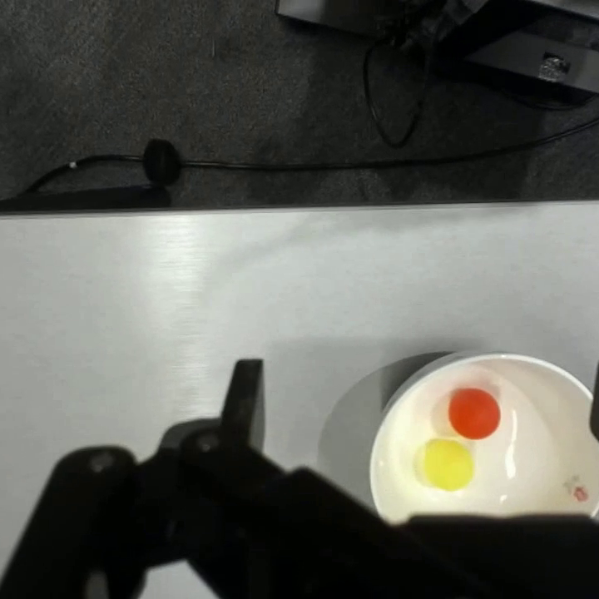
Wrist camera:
Operator: open gripper how much for the yellow ball @ (448, 467) in centimeters? Leave out the unit.
Robot: 4.3
Operator: open gripper how much for the orange ball @ (473, 404) in centimeters? Leave out the unit.
Robot: 4.0
Operator: i need the depth for the yellow ball @ (448, 467)
Use centimeters. Leave out the unit.
Robot: 49.2
Operator: What's the camera's distance to the bowl @ (540, 460) in centimeters? Leave out the unit.
Robot: 50.4
